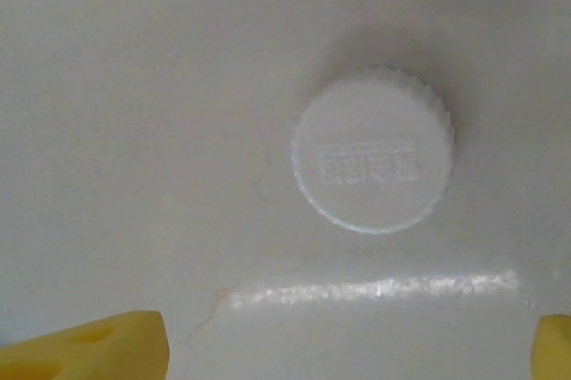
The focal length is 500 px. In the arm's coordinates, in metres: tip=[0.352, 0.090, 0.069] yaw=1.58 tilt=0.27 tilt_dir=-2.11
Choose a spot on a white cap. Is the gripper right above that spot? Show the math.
White cap: pixel (374, 139)
Going straight down, the gripper lands at: (382, 242)
Offset right in the image ≈ -0.004 m
Offset up in the image ≈ 0.027 m
Image right, in the arm's axes = (cos(yaw), sin(yaw)) = (cos(1.58), sin(1.58)) = (-0.009, 1.000)
Image up, in the arm's axes = (-sin(yaw), cos(yaw)) = (-1.000, -0.009)
Move = offset right × image right + offset up × image up = -0.004 × (-0.009, 1.000) + 0.027 × (-1.000, -0.009) = (-0.027, -0.004) m
Target = tip + move = (0.352, 0.090) + (-0.027, -0.004) = (0.325, 0.086) m
Distance to move = √((-0.027)² + (-0.004)²) = 0.027 m
Lined up (within 0.02 m)? 0.027 ≥ 0.02, so no
